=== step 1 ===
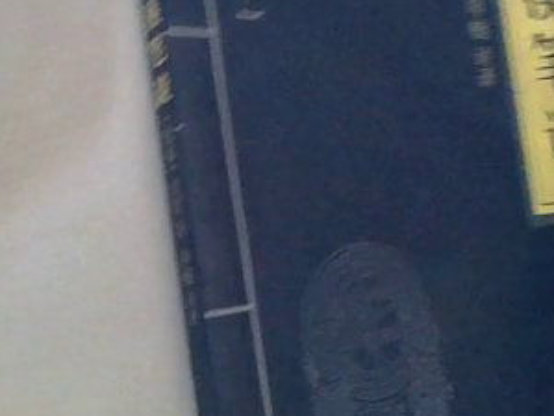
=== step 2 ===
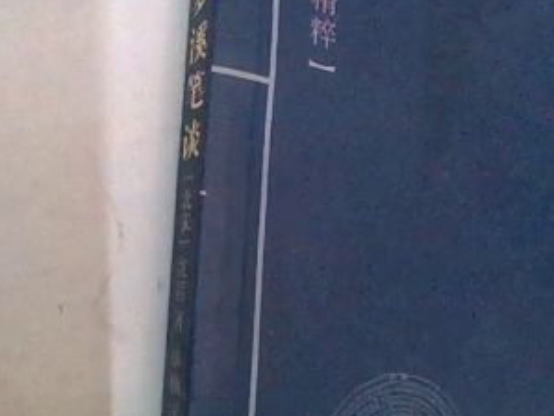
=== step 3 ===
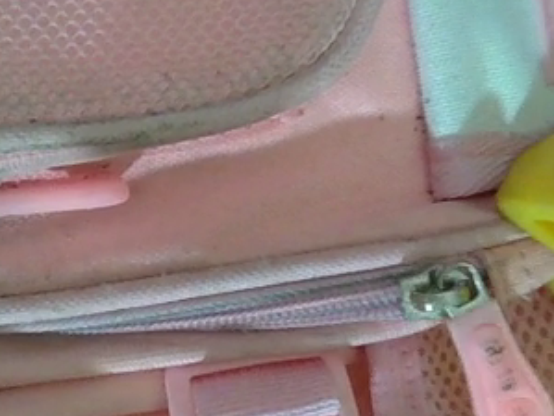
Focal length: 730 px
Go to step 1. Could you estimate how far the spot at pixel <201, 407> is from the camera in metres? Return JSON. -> {"result_m": 0.124}
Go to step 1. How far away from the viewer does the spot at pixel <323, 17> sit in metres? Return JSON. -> {"result_m": 0.144}
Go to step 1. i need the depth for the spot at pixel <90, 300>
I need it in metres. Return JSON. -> {"result_m": 0.119}
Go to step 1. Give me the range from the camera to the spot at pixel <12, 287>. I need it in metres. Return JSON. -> {"result_m": 0.112}
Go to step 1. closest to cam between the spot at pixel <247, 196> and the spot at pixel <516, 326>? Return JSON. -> {"result": "spot at pixel <247, 196>"}
